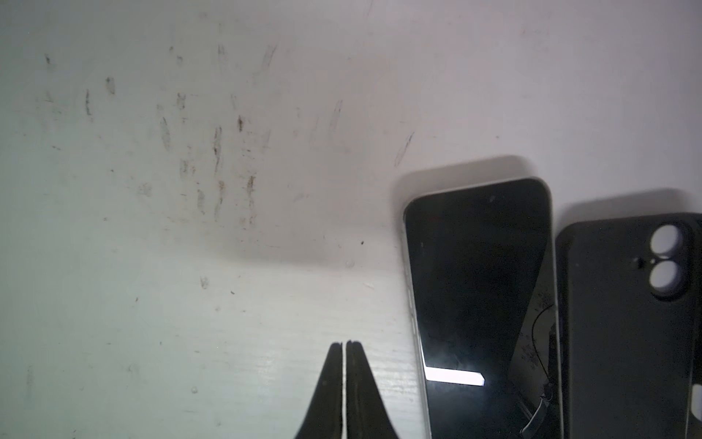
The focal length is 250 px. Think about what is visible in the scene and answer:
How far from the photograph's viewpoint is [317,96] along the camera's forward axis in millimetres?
121

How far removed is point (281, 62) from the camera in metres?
0.119

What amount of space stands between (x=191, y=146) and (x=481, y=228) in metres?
0.147

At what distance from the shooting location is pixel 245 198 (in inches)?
4.90

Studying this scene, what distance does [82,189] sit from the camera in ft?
0.404

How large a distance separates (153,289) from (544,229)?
0.198 meters

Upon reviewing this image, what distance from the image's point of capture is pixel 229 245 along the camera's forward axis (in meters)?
0.126

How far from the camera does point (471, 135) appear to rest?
12.3cm

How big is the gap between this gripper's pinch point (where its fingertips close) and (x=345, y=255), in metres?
0.045

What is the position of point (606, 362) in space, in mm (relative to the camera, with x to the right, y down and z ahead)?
(138, 72, 130)

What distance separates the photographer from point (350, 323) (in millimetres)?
131

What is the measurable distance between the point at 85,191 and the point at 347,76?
141 mm

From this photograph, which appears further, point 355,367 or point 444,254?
point 444,254

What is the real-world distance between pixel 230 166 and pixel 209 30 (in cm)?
6.0

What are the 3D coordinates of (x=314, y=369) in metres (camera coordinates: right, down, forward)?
(-0.017, 0.078, 0.134)

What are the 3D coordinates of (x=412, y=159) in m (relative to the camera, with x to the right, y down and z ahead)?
(0.033, -0.027, 0.124)

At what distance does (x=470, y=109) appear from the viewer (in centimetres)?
12.2

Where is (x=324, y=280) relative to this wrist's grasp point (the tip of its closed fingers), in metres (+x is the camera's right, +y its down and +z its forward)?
(-0.012, -0.019, 0.034)

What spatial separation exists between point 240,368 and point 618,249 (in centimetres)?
20.5

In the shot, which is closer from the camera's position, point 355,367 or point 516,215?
point 355,367

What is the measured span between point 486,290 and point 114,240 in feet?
0.621

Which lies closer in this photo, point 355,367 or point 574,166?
point 355,367

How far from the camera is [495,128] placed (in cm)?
12.2

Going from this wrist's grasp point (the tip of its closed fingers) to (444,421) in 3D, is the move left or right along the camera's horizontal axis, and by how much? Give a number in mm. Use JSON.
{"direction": "right", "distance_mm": 51}

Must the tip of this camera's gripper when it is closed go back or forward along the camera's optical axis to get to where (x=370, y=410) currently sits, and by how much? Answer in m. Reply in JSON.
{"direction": "back", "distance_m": 0.033}
